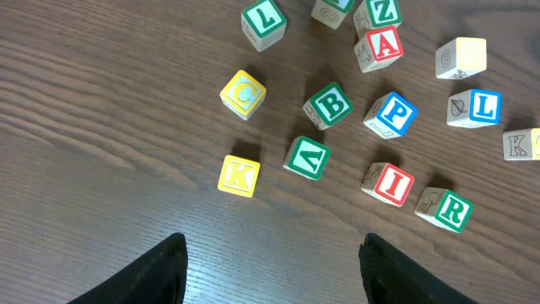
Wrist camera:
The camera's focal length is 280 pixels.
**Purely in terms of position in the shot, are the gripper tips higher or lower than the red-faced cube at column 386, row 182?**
Lower.

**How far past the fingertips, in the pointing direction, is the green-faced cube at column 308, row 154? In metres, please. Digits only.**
0.140

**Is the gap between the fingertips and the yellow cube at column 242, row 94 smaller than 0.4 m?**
Yes.

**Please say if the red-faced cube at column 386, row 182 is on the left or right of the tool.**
right

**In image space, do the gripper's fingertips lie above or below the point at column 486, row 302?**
Above.

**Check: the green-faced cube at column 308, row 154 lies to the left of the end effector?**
No.

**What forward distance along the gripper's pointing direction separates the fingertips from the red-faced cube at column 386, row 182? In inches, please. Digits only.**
5.3

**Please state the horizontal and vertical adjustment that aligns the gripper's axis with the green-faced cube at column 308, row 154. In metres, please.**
right by 0.032; down by 0.033

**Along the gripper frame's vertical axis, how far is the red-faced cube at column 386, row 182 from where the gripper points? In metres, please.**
down by 0.058

